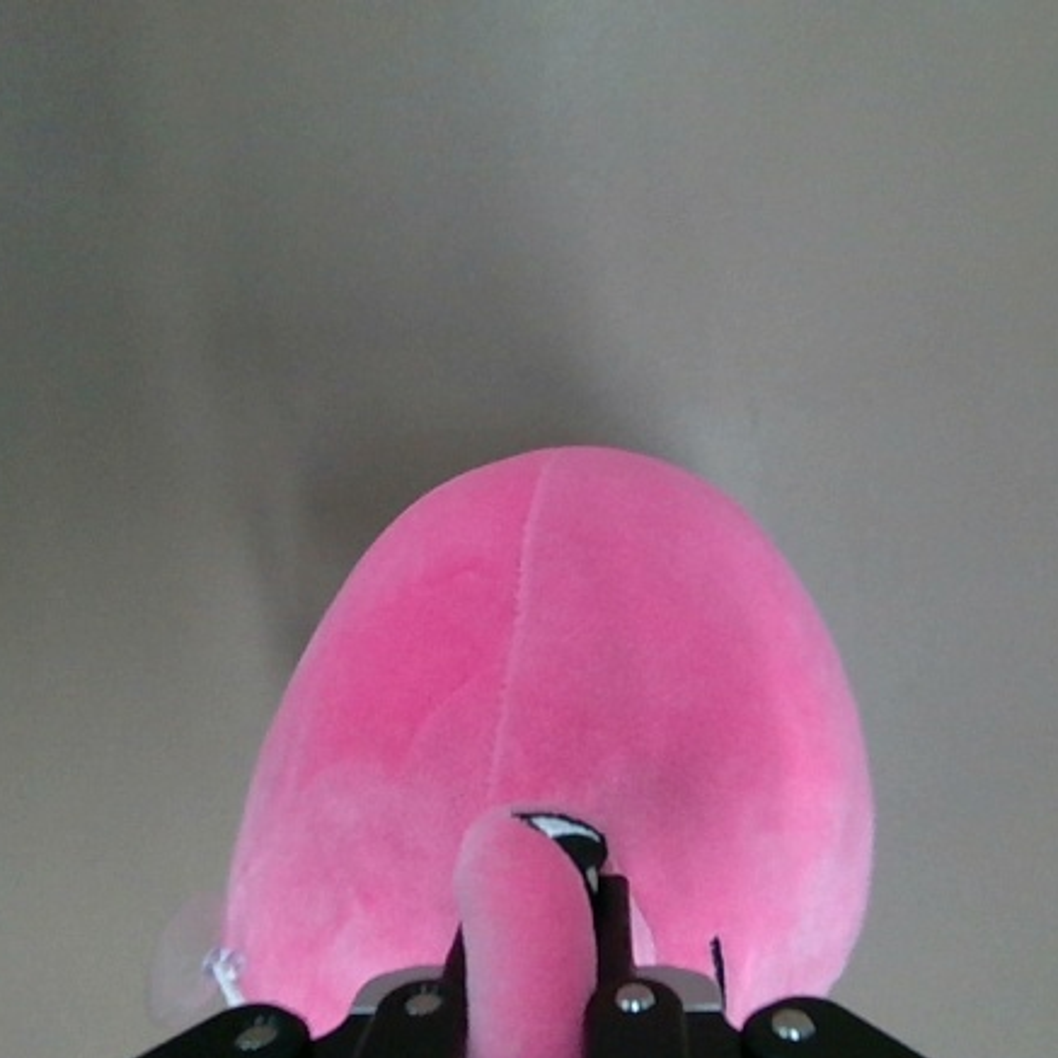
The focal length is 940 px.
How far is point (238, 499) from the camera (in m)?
0.336
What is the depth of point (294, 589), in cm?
33.9
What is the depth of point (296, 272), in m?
0.333
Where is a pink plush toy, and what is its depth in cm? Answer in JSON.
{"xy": [577, 640], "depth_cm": 20.9}
